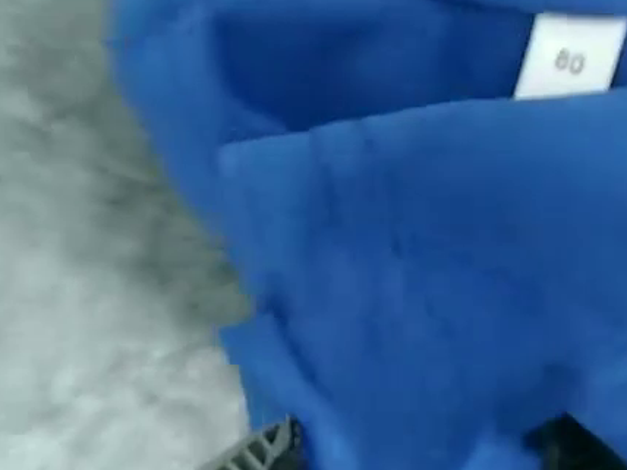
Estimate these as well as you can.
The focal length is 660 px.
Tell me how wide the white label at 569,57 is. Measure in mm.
14 mm.
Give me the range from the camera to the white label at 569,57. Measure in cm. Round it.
11 cm.
